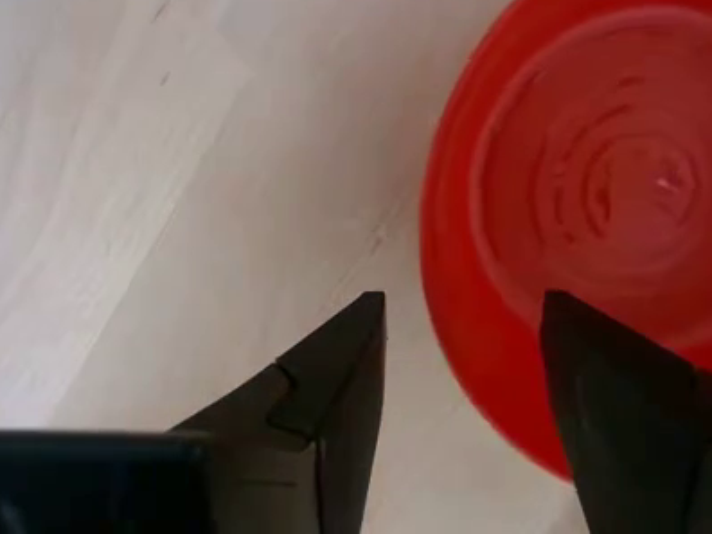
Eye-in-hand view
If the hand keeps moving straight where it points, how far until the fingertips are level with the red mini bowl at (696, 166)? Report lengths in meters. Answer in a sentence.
Looking down the gripper's axis, the fingertips are behind the red mini bowl at (696, 166) by 0.048m.

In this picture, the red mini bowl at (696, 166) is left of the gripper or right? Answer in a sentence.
Relative to my fingers, the red mini bowl at (696, 166) is on my right.

